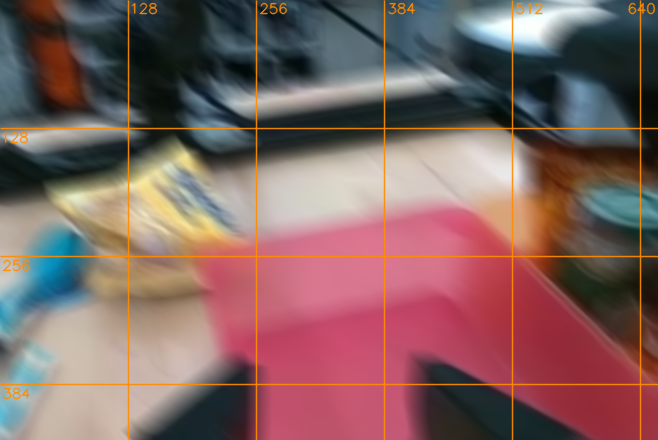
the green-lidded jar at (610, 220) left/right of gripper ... right
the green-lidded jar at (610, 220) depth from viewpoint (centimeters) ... 31.5
